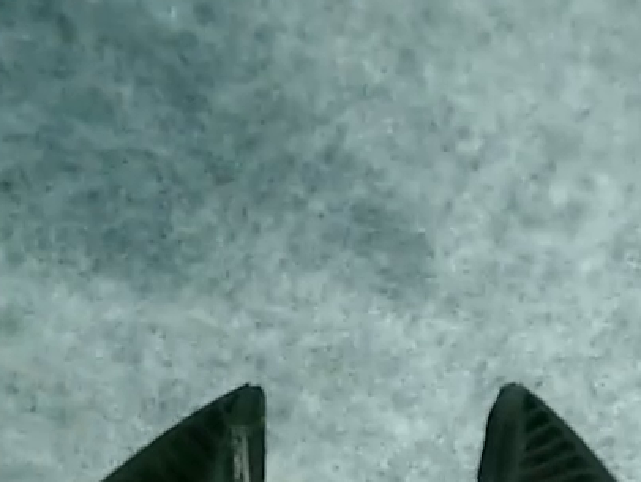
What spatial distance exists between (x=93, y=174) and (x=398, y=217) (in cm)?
5.8

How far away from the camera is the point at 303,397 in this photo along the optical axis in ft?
0.48

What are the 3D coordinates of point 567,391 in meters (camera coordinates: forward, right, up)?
(0.148, 0.052, -0.032)

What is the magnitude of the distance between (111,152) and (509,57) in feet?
0.24

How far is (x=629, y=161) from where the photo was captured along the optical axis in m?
0.14

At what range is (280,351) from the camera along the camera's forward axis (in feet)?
0.47

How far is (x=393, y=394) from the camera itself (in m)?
0.15

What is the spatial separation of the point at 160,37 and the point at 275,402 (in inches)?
2.95

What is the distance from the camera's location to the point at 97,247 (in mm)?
139

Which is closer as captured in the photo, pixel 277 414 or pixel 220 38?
pixel 220 38

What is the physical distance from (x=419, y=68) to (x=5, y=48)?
7.3cm

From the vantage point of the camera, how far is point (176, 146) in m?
0.13

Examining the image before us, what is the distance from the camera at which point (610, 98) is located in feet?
0.43

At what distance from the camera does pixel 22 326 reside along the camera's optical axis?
0.14 metres

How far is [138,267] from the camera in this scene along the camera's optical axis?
0.459 ft

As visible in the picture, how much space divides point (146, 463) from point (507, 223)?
8.0 cm

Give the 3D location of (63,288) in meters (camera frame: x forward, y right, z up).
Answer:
(0.141, -0.051, -0.009)

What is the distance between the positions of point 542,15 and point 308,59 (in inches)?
1.65

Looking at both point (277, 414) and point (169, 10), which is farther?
point (277, 414)

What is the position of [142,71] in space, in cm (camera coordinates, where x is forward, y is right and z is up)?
(13.0, -3.2, 3.0)
